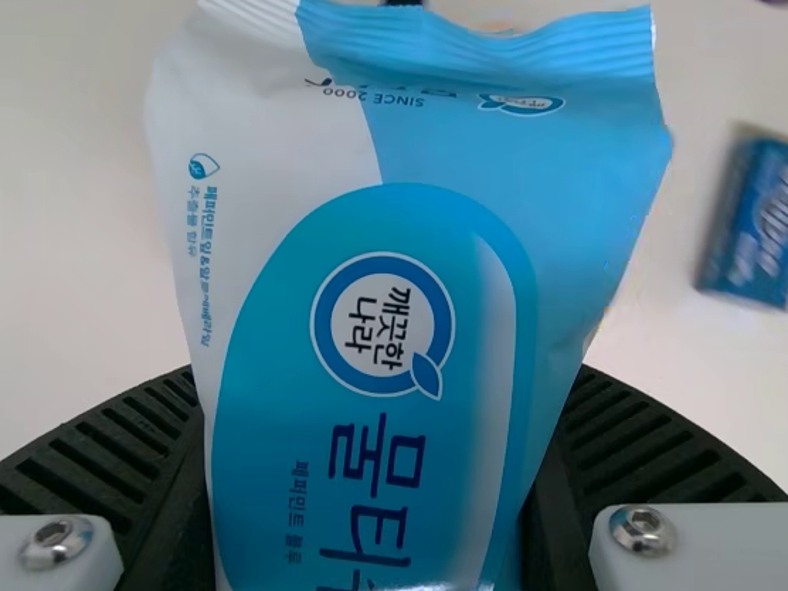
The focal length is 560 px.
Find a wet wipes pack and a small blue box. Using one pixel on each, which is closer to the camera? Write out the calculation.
Wet wipes pack: pixel (381, 415), depth ~ 7.6 cm
Small blue box: pixel (766, 221), depth ~ 25.7 cm
Compare the depths: 7.6 < 25.7
Closer: wet wipes pack
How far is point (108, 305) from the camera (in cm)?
26.0
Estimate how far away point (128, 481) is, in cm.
7.6
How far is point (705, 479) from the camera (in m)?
0.076
